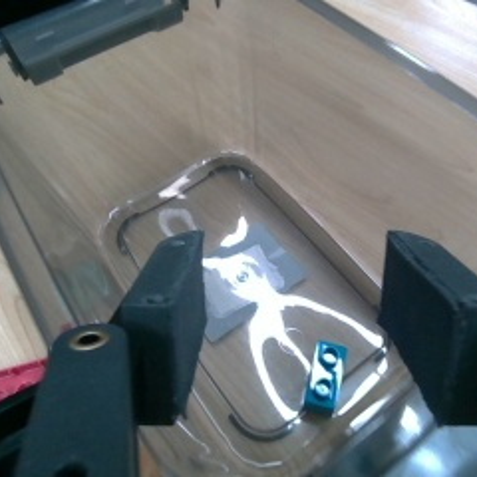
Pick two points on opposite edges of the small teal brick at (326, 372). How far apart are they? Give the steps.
Actual span ≈ 3.6 cm
Edge pixels: (318, 412), (333, 344)
Span in the image = √((333 - 318)² + (412 - 344)²) = 70 px
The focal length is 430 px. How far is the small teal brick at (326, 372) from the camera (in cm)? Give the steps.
Depth = focal length × actual span / span in the image = 430 × 3.6 / 70 = 22.1 cm
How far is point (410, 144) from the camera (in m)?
0.194
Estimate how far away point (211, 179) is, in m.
0.311
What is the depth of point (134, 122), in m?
0.273
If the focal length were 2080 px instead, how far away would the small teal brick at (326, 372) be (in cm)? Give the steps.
Depth = focal length × actual span / span in the image = 2080 × 3.6 / 70 = 107.0 cm
